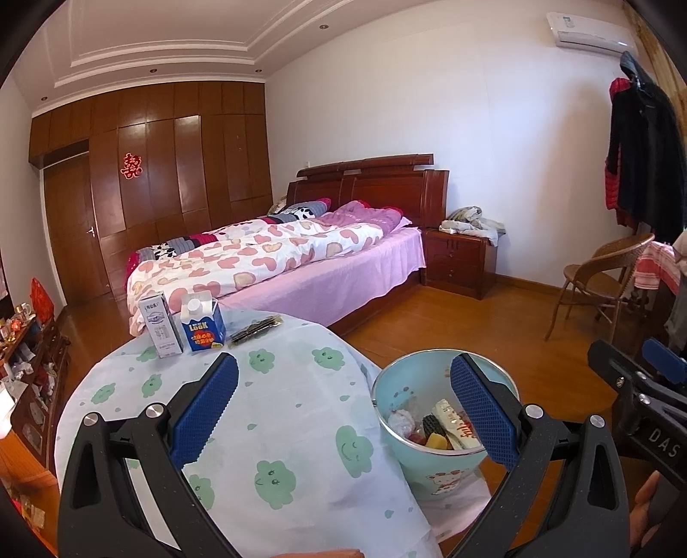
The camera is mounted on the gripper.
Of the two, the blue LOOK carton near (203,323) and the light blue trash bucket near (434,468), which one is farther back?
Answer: the blue LOOK carton
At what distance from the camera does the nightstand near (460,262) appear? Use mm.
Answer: 1841 mm
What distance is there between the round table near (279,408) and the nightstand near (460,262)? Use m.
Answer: 1.819 m
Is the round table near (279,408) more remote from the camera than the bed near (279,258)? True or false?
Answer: false
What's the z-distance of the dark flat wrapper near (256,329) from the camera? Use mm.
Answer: 499 mm
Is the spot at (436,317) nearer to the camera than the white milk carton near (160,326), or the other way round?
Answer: the white milk carton near (160,326)
